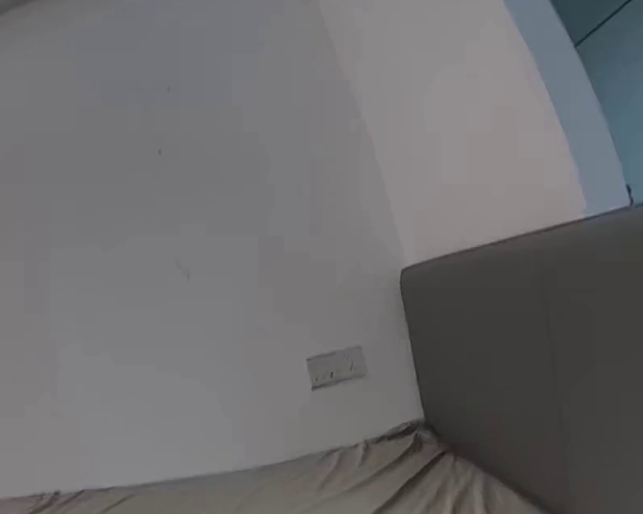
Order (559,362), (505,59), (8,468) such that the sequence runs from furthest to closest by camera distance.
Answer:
(8,468)
(505,59)
(559,362)

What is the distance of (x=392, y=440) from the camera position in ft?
4.446

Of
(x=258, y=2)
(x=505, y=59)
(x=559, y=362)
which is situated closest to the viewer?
(x=559, y=362)

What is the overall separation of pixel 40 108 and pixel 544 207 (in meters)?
1.506

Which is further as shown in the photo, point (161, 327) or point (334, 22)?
point (334, 22)

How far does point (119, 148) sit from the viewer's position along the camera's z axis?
1380 mm

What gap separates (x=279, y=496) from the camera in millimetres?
1070

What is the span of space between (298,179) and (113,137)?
61.3 centimetres

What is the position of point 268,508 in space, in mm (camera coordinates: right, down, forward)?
(-98, 601, 1002)

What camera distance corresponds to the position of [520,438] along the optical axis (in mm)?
835

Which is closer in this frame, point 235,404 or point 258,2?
point 235,404

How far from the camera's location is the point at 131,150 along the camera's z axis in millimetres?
1386

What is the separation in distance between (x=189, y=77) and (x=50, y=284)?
0.833 metres

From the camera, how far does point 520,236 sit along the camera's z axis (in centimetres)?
81.6

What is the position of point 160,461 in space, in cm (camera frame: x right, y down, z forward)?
(-48.3, 64.4, 128.4)

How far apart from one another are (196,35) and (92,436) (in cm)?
140.8

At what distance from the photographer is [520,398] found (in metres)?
0.831

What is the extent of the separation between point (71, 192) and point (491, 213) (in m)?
1.218

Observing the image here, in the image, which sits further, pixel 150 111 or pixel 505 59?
pixel 150 111

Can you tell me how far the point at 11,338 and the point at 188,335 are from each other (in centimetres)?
60.5

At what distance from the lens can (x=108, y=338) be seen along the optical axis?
130.1 cm

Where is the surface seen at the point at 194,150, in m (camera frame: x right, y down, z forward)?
(-0.384, -0.345, 1.418)

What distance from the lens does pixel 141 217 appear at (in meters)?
1.365
